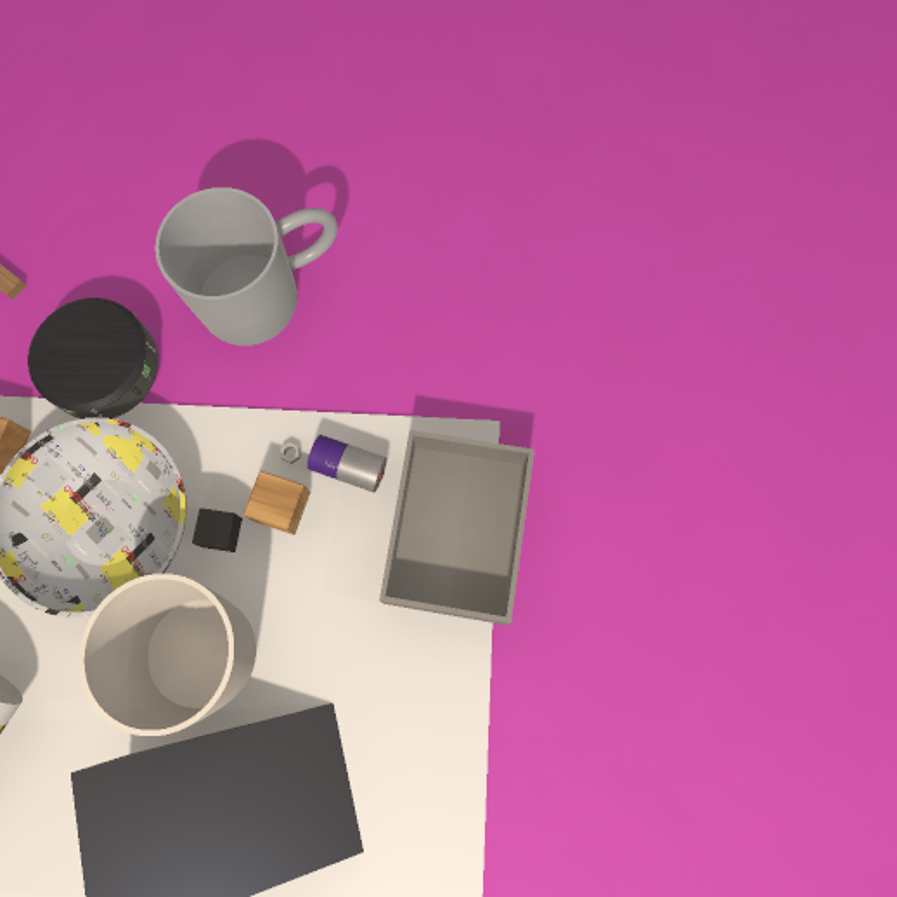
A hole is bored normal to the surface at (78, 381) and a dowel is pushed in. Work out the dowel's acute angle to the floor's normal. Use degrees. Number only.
0
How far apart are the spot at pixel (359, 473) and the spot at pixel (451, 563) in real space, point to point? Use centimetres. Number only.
8.8
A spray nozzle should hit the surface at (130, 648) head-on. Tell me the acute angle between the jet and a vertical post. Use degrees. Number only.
85
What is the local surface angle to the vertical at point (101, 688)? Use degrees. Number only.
3
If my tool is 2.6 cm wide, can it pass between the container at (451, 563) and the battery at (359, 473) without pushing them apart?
no
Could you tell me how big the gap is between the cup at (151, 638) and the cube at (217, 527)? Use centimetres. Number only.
2.9
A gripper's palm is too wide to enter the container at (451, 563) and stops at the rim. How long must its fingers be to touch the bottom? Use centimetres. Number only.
3.4
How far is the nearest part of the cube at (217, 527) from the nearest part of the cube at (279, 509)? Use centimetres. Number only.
0.8
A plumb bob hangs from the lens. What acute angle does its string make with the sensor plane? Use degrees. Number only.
77
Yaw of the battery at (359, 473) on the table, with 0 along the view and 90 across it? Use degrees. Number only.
71
